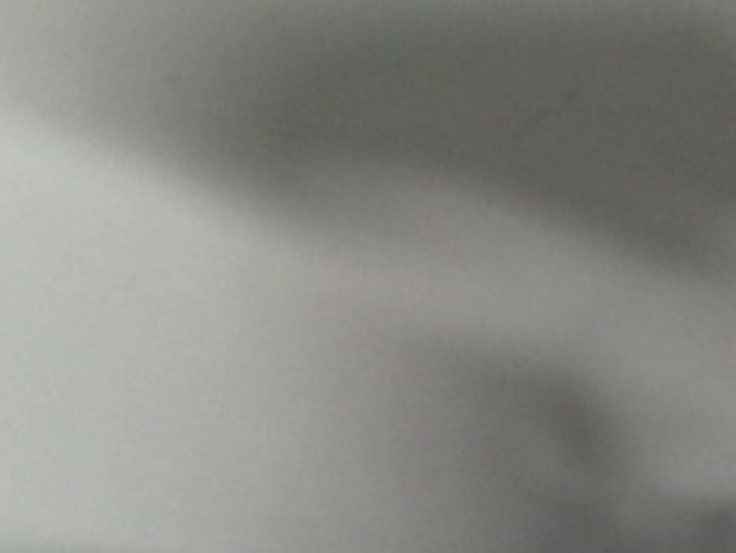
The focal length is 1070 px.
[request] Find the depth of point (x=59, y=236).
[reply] 0.155 m
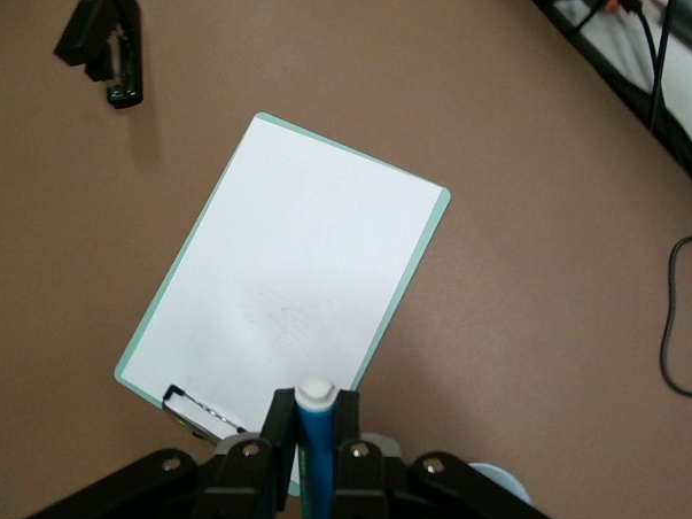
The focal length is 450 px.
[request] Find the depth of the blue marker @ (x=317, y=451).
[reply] 0.149 m
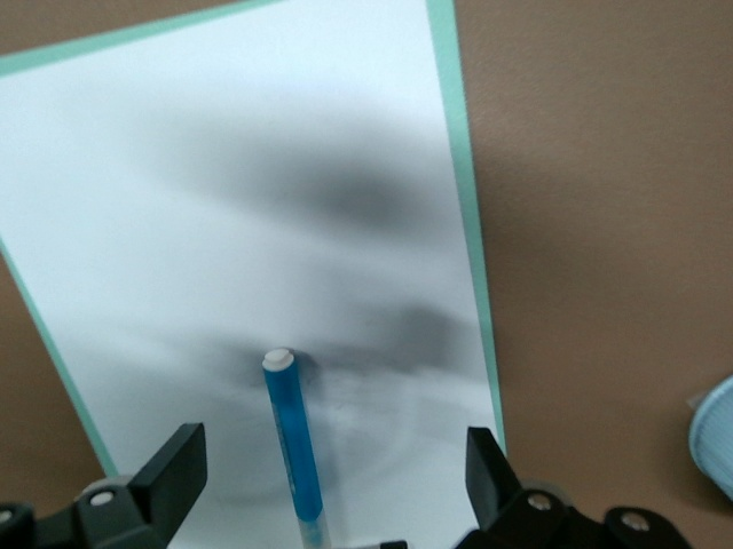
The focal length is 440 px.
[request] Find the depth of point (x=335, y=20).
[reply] 0.174 m
